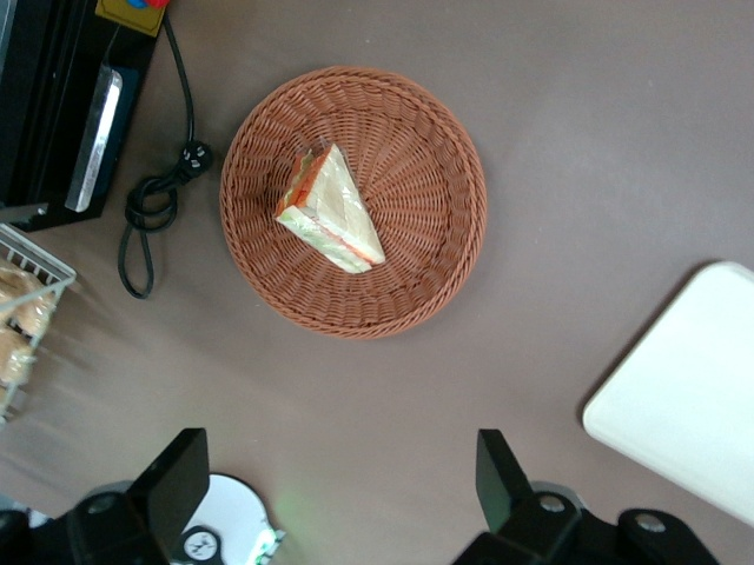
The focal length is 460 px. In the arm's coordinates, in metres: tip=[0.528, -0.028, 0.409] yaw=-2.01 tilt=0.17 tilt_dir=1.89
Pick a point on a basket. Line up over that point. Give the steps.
Basket: at (412, 158)
Going straight down, the gripper lands at: (408, 241)
Gap right in the picture ≈ 0.005 m
Gap up in the picture ≈ 0.094 m
Picture right, in the arm's axes = (cos(yaw), sin(yaw)) = (cos(-2.01), sin(-2.01)) = (-0.425, -0.905)
Picture up, in the arm's axes = (-sin(yaw), cos(yaw)) = (0.905, -0.425)
Move = gap right * picture right + gap up * picture up = 0.005 * (-0.425, -0.905) + 0.094 * (0.905, -0.425) = (0.083, -0.044) m
Goal = tip + move = (0.528, -0.028) + (0.083, -0.044) = (0.611, -0.072) m
Distance to move = sqrt(0.083^2 + (-0.044)^2) = 0.094 m
Lined up already (within 0.02 m)? 0.094 >= 0.02, so no
